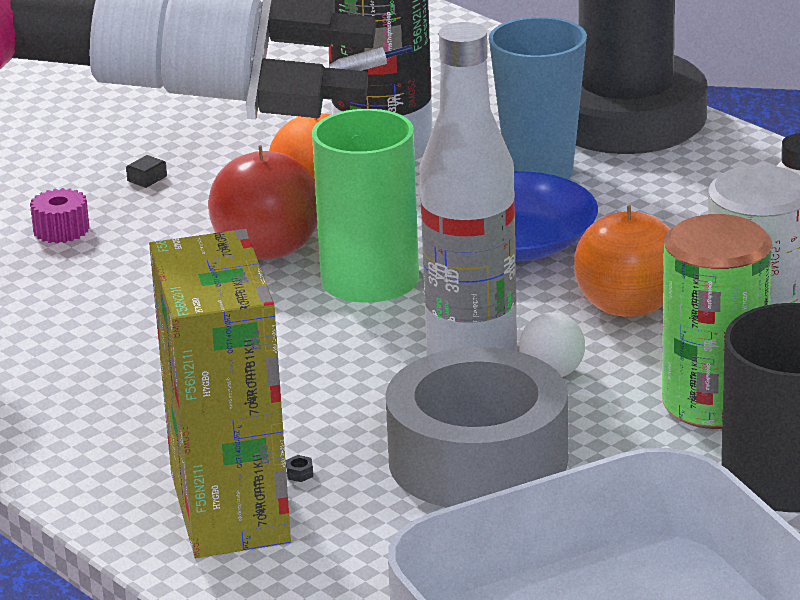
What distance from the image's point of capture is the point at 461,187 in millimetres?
1681

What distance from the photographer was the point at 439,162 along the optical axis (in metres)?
1.68

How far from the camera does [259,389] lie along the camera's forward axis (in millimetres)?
1534

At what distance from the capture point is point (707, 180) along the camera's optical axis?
6.483 ft

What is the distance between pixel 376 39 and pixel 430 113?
89 millimetres

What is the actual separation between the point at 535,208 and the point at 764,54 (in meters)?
2.30

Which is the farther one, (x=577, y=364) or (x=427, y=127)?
(x=427, y=127)

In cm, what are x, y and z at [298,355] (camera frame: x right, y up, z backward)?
(-6.7, -3.7, -177.9)

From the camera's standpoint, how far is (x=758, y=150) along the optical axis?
2.02 meters

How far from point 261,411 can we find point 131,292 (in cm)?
34.5

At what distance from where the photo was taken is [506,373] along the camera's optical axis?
5.476ft

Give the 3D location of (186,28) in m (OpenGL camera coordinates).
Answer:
(-0.128, 0.163, -1.611)

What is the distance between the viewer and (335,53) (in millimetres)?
1989

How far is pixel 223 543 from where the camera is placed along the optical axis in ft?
5.18

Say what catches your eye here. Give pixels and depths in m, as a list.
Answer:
- box (221,392): 1.529 m
- ball (554,341): 1.715 m

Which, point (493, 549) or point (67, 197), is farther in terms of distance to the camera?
point (67, 197)

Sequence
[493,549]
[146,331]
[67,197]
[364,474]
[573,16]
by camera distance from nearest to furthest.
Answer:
[493,549], [364,474], [146,331], [67,197], [573,16]

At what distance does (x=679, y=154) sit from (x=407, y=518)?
1.688 ft
